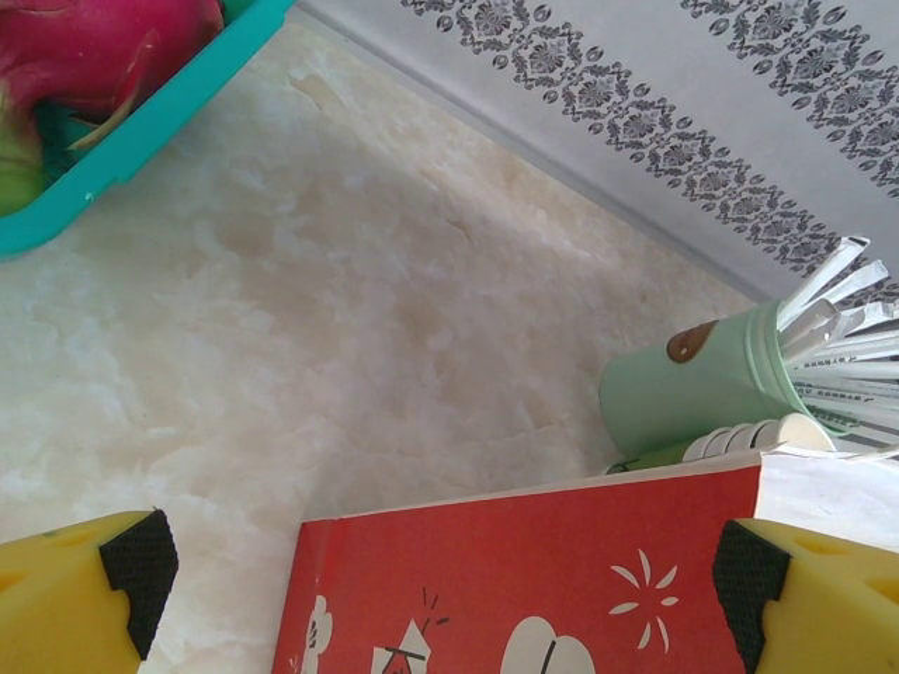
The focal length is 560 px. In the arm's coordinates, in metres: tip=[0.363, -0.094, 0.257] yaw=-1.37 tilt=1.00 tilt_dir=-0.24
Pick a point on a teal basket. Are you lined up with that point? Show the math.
Teal basket: pixel (82, 176)
Spot straight below the gripper: (177, 566)
Error right in the image ≈ -0.079 m
Error up in the image ≈ 0.138 m
Image right, in the arm's axes = (cos(yaw), sin(yaw)) = (cos(-1.37), sin(-1.37)) = (0.199, -0.980)
Image up, in the arm's axes = (-sin(yaw), cos(yaw)) = (0.980, 0.199)
Move = error right × image right + error up × image up = -0.079 × (0.199, -0.980) + 0.138 × (0.980, 0.199) = (0.120, 0.105) m
New position = tip + move = (0.363, -0.094) + (0.120, 0.105) = (0.483, 0.011) m
Distance to move = √(0.120² + 0.105²) = 0.159 m
Lined up (within 0.02 m)? 0.159 ≥ 0.02, so no
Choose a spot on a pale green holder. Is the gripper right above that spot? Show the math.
Pale green holder: pixel (660, 400)
Spot straight below the gripper: (177, 566)
Error right in the image ≈ 0.320 m
Error up in the image ≈ 0.128 m
Image right, in the arm's axes = (cos(yaw), sin(yaw)) = (cos(-1.37), sin(-1.37)) = (0.199, -0.980)
Image up, in the arm's axes = (-sin(yaw), cos(yaw)) = (0.980, 0.199)
Move = error right × image right + error up × image up = 0.320 × (0.199, -0.980) + 0.128 × (0.980, 0.199) = (0.189, -0.288) m
New position = tip + move = (0.363, -0.094) + (0.189, -0.288) = (0.552, -0.382) m
Distance to move = √(0.189² + (-0.288)²) = 0.344 m
Lined up (within 0.02 m)? 0.344 ≥ 0.02, so no
